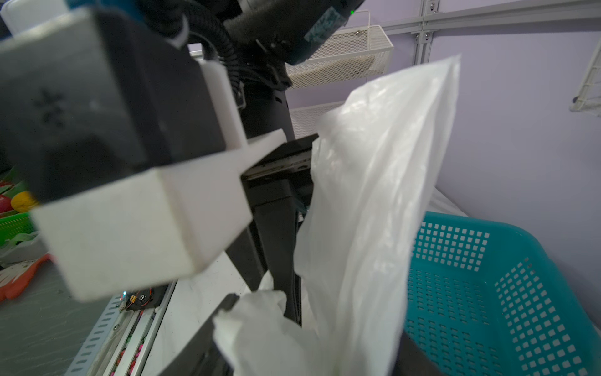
Please determine how far apart the surface at [462, 49] and the surface at [359, 322] are. Report lengths in inches. 25.9in
Give me the difference in range between the surface at [280, 147] and the surface at [240, 355], the first being farther. Report lengths in inches. 2.1in
How far is the surface at [280, 147] from the surface at [240, 355] in inches? 3.3in
Okay, the surface at [522, 37] versus the surface at [462, 49]: which one's closer to the camera? the surface at [522, 37]
What is the distance between the camera and the surface at [178, 340] in inches? 14.7in
Compared with the surface at [359, 322], is the surface at [497, 305] farther from the camera? Return a boolean. true
Measure the surface at [497, 305] to the surface at [178, 340], straight line. Report lengths in inches. 21.4in
